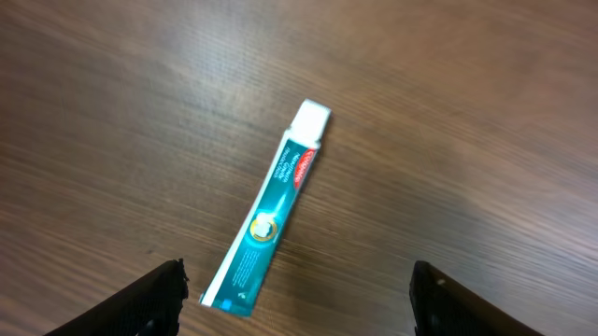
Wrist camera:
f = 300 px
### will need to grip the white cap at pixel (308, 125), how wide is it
0.7 inches

